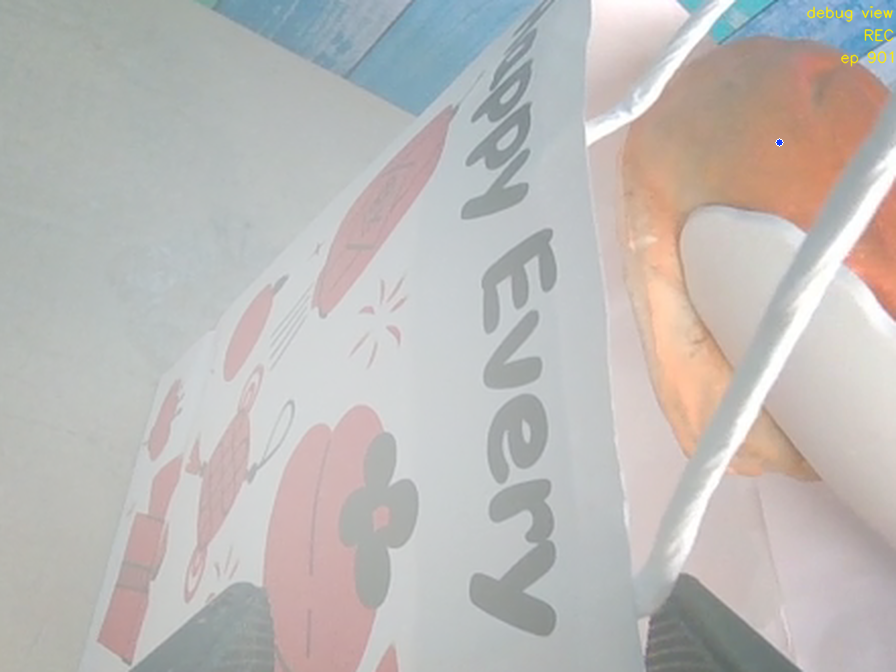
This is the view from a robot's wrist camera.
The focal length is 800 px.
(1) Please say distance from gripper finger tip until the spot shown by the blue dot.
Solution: 104 mm
